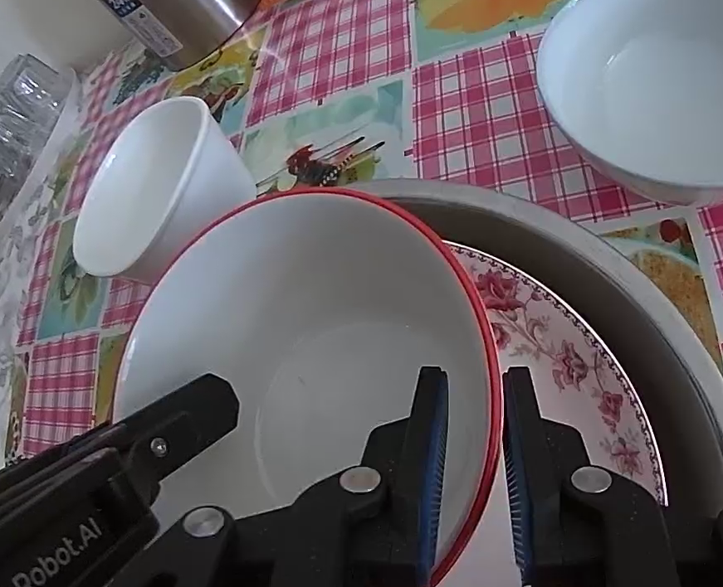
* **nearest to cam (point (563,475)|point (332,36)):** point (563,475)
* **depth reading for point (167,360) (inches):** 6.1
* **point (565,495) to point (563,475) straight line (inches):** 0.3
* **est. distance point (623,182) to point (640,157) (inches):** 1.0
* **point (640,157) z distance from camera (inches):** 6.2
* **point-to-point distance point (167,360)–point (332,36) (inches):** 10.2
* **point (565,495) z-depth (inches):** 2.9
